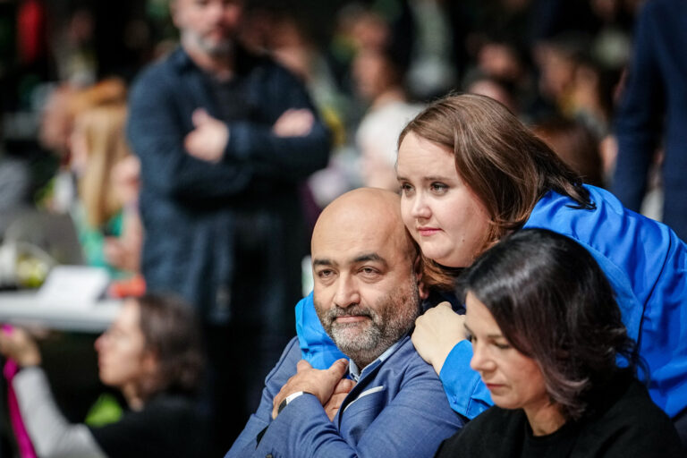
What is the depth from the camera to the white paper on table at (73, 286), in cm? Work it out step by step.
Edges: (43, 283), (105, 290)
True size parallel to the image plane ≈ 28.5 cm
Apparent size = √((105 - 43)² + (290 - 283)²) = 62 px
Focal length ≈ 1960 px
Distance from the camera = focal length × true size / apparent size = 1960 × 28.5 / 62 = 901.0 cm
